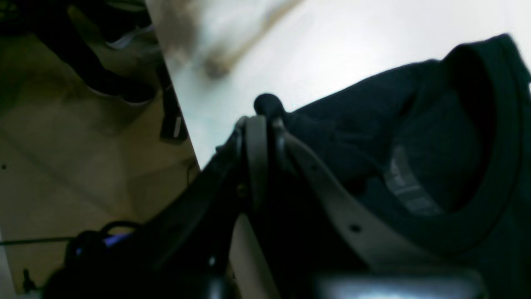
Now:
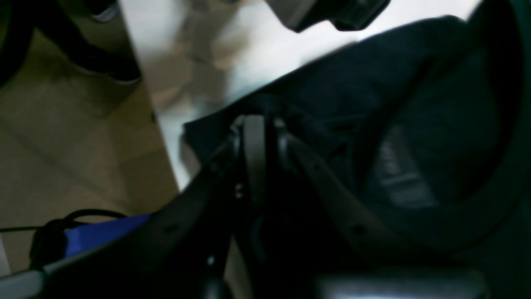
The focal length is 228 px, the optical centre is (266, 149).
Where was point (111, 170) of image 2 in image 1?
[119, 187]
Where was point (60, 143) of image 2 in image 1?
[70, 161]
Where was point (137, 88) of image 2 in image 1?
[148, 108]
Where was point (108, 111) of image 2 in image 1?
[118, 130]
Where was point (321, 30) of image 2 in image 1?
[331, 69]
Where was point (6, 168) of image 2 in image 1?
[15, 185]
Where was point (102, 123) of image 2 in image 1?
[112, 141]
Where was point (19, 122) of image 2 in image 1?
[31, 140]
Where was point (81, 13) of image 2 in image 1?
[97, 39]
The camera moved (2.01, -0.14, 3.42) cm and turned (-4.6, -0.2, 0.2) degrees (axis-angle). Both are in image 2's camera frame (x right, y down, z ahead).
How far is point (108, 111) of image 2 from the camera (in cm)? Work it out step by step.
Match in image 1: (118, 130)
Lens distortion: small
Without the rotation = (118, 130) rotated by (4.6, 0.2, -0.2) degrees = (118, 112)
Shift in x = 118 - 108 = 10 px
Pixels from centre = 118 - 266 = -148 px
Depth = (focal length * move right - pixels from centre * move ahead) / shift = (228 * 2.01 - (-148) * 3.42) / 10 = (458.28 - (-506.16)) / 10 = 964.44 / 10 = 96.4 cm
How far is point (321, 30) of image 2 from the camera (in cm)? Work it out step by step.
Match in image 1: (331, 69)
Lens distortion: small
Without the rotation = (331, 69) rotated by (4.6, 0.2, -0.2) degrees = (334, 47)
Shift in y = 47 - 30 = 17 px
Pixels from centre = 47 - 149 = -102 px
Depth = (focal length * move down - pixels from centre * move ahead) / shift = (228 * (-0.14) - (-102) * 3.42) / 17 = (-31.92 - (-348.84)) / 17 = 316.92 / 17 = 18.6 cm
